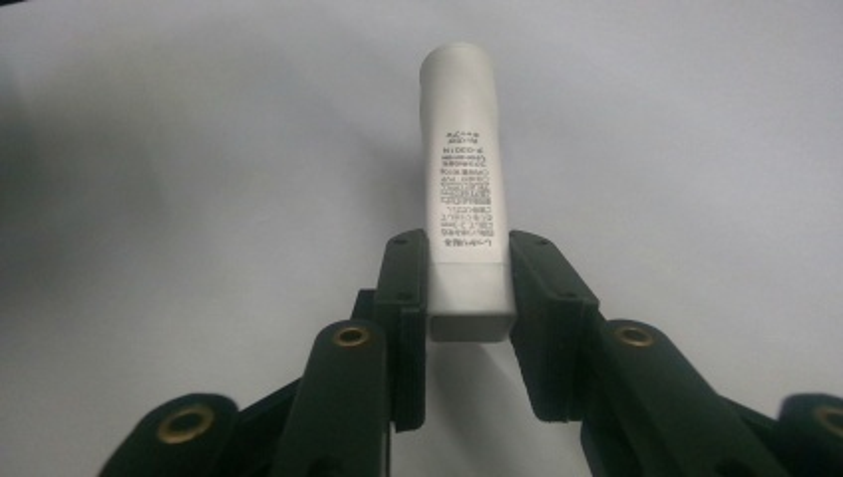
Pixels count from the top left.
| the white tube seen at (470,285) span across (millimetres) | 16 |
